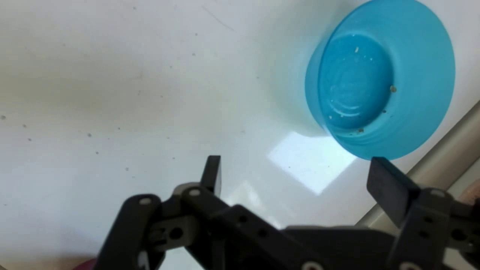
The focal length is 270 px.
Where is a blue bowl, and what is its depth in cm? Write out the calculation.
Pixel: (380, 78)
Edge pixels: (336, 28), (436, 128)
Size in the image = sqrt((436 - 336)^2 + (128 - 28)^2) = 141 px
Actual size: about 12.5 cm
Depth = focal length * actual size / size in the image = 270 * 12.5 / 141 = 23.9 cm
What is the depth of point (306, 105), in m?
0.247
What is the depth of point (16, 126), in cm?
20.1
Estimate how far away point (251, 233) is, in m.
0.084
